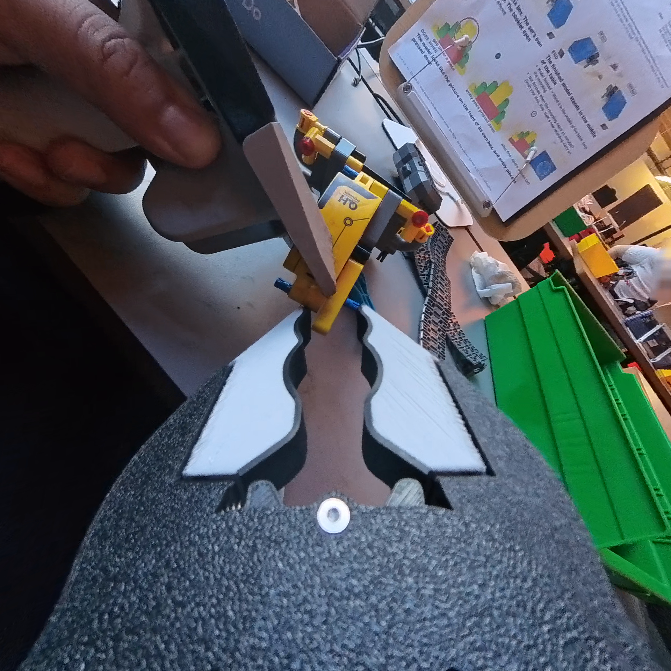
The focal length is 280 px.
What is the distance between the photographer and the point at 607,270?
1.628 m

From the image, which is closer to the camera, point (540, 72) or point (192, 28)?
point (192, 28)

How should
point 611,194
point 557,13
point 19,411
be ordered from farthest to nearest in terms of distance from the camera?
point 611,194
point 557,13
point 19,411

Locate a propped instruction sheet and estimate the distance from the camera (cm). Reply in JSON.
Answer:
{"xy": [544, 91], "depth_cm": 36.8}

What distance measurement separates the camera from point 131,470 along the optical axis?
0.206 feet

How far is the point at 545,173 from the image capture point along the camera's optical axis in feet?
1.291

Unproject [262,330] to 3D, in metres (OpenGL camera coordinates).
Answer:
(-0.046, 0.003, -0.177)

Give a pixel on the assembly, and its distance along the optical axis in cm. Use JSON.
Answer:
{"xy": [348, 217], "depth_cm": 12.8}

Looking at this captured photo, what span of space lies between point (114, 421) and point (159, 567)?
0.316 feet

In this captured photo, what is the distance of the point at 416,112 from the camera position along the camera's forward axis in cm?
38.6

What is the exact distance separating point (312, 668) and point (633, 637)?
0.048m

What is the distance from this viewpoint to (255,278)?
190 millimetres

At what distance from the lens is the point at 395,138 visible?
0.491 m

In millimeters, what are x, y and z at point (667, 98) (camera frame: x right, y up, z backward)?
(419, 299, -356)

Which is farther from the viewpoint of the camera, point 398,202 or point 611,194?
point 611,194

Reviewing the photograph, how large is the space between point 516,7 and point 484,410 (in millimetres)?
540

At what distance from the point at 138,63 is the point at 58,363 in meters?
0.110

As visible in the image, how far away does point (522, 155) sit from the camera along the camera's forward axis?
0.391 m

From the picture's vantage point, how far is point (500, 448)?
0.224 ft

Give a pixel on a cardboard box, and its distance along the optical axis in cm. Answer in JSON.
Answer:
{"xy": [290, 43], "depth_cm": 30.0}
